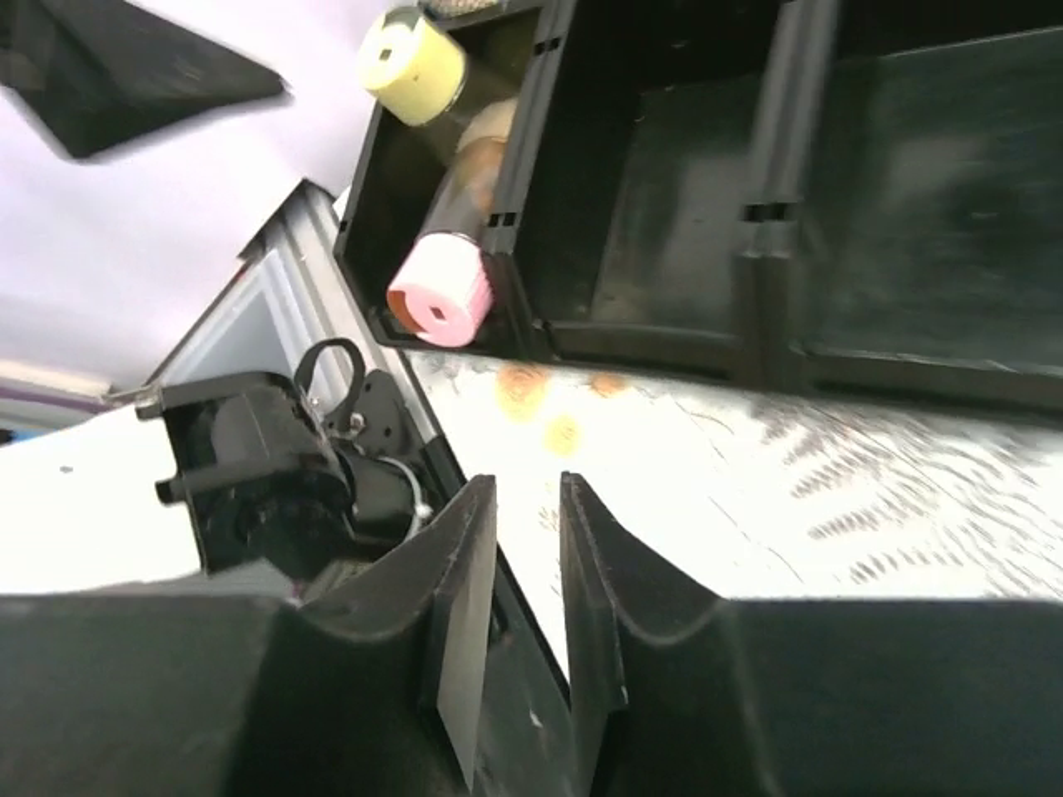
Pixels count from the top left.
Tell me the width of the yellow-lidded shaker in the real world. Answer: I'd estimate 5.8 centimeters.
